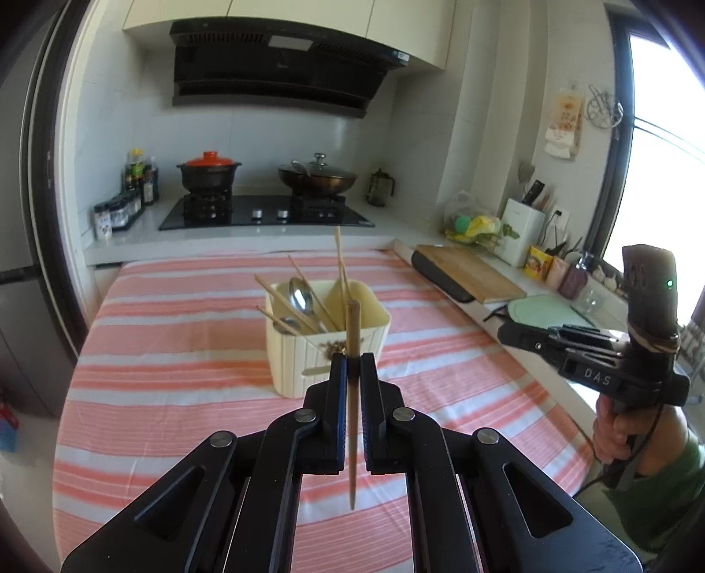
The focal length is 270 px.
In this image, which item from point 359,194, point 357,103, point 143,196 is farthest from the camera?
point 359,194

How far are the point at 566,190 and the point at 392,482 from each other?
45.02 inches

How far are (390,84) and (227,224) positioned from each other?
1.104 meters

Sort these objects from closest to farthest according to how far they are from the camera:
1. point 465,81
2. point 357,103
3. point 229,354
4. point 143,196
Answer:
point 229,354, point 465,81, point 143,196, point 357,103

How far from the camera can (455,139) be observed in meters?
0.897

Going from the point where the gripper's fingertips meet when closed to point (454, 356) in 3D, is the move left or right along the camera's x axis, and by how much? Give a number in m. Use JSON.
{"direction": "right", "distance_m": 0.210}

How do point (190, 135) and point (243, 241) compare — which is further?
point (190, 135)

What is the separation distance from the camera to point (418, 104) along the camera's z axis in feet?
3.313

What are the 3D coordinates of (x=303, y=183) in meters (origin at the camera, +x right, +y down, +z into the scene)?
(-0.163, -0.384, 0.900)

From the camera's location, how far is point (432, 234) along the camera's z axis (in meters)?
1.061

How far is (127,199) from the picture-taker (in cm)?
64.9

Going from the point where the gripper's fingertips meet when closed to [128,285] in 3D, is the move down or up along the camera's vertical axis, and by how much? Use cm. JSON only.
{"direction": "up", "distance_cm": 5.0}

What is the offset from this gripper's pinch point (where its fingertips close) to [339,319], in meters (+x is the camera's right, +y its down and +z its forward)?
(-0.016, 0.011, 0.311)

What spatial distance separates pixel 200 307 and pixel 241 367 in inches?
7.42

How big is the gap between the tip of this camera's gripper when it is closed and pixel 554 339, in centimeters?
14.9

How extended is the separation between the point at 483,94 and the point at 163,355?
1.352 meters

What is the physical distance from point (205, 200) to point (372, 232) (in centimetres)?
60.8

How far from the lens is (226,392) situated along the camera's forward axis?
0.351m

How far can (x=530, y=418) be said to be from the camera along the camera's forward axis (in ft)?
1.245

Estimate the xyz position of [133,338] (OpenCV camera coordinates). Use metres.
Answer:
(-0.399, 0.085, 0.379)

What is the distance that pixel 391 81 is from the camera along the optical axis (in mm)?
1097

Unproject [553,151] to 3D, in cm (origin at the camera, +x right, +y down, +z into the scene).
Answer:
(79.7, -55.1, 73.8)

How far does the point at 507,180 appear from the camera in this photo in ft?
2.910

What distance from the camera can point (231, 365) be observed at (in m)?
0.397

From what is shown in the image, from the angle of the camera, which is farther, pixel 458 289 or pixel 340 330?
pixel 458 289

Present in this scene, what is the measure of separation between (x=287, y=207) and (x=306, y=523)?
39.30 inches

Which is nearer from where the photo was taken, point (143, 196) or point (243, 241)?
point (243, 241)
